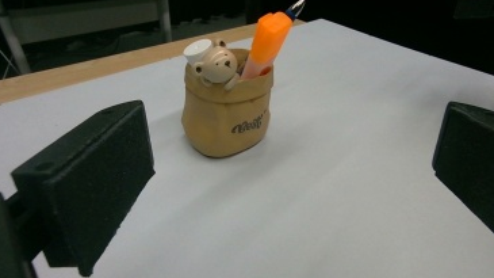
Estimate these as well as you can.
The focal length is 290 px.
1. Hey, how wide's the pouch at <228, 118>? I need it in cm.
7.4 cm
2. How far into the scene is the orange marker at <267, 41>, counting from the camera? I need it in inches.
8.5 in
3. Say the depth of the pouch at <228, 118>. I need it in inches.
9.8 in
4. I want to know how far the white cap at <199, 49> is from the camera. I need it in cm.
23.4 cm
